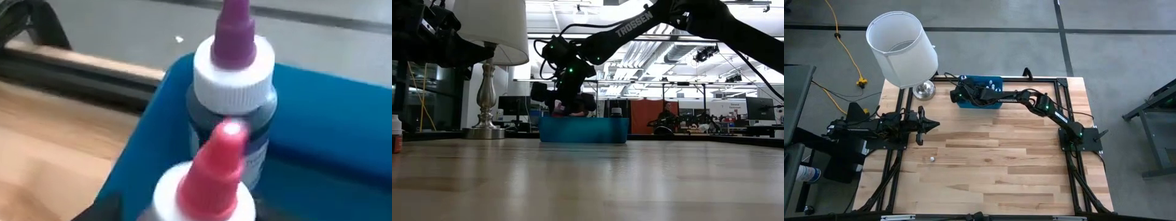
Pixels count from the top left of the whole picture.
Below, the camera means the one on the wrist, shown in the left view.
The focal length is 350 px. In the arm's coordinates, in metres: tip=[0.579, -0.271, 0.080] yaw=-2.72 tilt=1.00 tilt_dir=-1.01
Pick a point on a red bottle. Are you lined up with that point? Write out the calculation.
Red bottle: pixel (201, 220)
Where the gripper would land if it went straight down: (184, 204)
Gap right in the image ≈ 0.006 m
Gap up in the image ≈ -0.016 m
Image right, in the arm's axes = (cos(yaw), sin(yaw)) = (cos(-2.72), sin(-2.72)) = (-0.912, -0.409)
Image up, in the arm's axes = (-sin(yaw), cos(yaw)) = (0.409, -0.912)
Move = gap right × image right + gap up × image up = 0.006 × (-0.912, -0.409) + (-0.016) × (0.409, -0.912) = (-0.012, 0.012) m
Goal = tip + move = (0.579, -0.271) + (-0.012, 0.012) = (0.567, -0.259) m
Distance to move = √((-0.012)² + 0.012²) = 0.017 m
Lined up (within 0.02 m)? 0.017 < 0.02, so yes
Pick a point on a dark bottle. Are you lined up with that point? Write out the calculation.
Dark bottle: pixel (233, 80)
Where the gripper would land if it went straight down: (184, 204)
Gap right in the image ≈ 0.020 m
Gap up in the image ≈ 0.036 m
Image right, in the arm's axes = (cos(yaw), sin(yaw)) = (cos(-2.72), sin(-2.72)) = (-0.912, -0.409)
Image up, in the arm's axes = (-sin(yaw), cos(yaw)) = (0.409, -0.912)
Move = gap right × image right + gap up × image up = 0.020 × (-0.912, -0.409) + 0.036 × (0.409, -0.912) = (-0.004, -0.041) m
Goal = tip + move = (0.579, -0.271) + (-0.004, -0.041) = (0.575, -0.312) m
Distance to move = √((-0.004)² + (-0.041)²) = 0.041 m
Lined up (within 0.02 m)? 0.041 ≥ 0.02, so no
